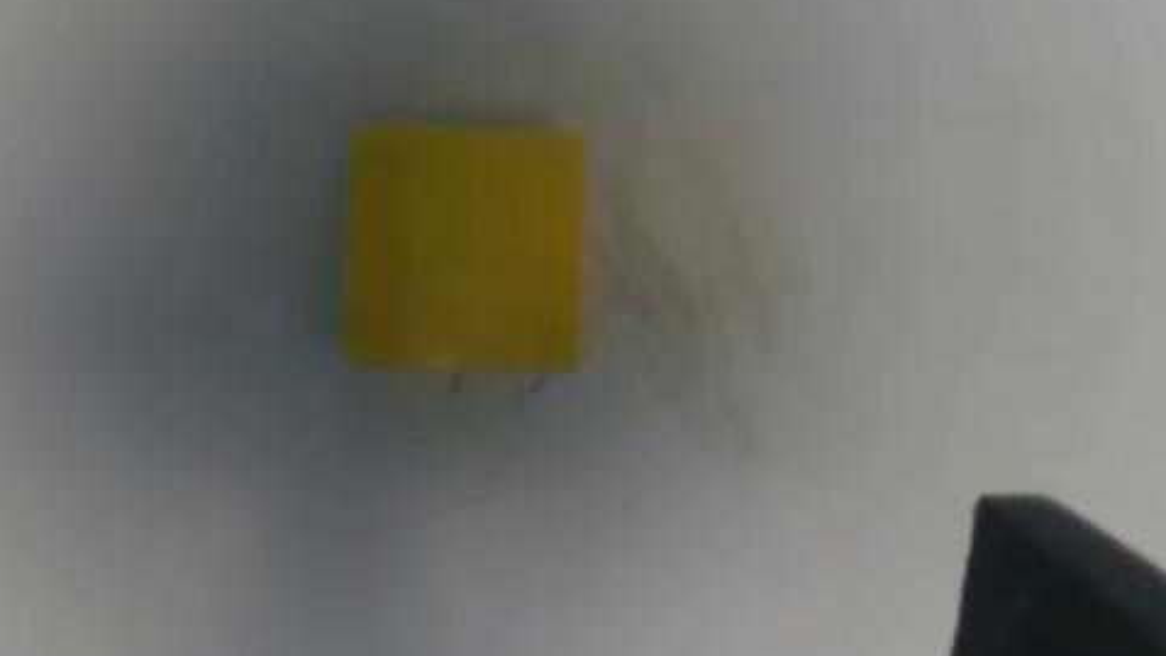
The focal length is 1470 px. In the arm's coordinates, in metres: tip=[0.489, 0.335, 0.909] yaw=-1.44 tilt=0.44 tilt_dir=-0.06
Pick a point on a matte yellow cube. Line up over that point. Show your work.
Matte yellow cube: at (467, 215)
Spot straight below the gripper: (382, 365)
Offset right in the image ≈ 0.013 m
Offset up in the image ≈ 0.029 m
Image right, in the arm's axes = (cos(yaw), sin(yaw)) = (cos(-1.44), sin(-1.44)) = (0.130, -0.991)
Image up, in the arm's axes = (-sin(yaw), cos(yaw)) = (0.991, 0.130)
Move = offset right × image right + offset up × image up = 0.013 × (0.130, -0.991) + 0.029 × (0.991, 0.130) = (0.030, -0.009) m
New position = tip + move = (0.489, 0.335) + (0.030, -0.009) = (0.519, 0.326) m
Length of the move = √(0.030² + (-0.009)²) = 0.031 m
Lined up before moving (within 0.02 m)? 0.031 ≥ 0.02, so no
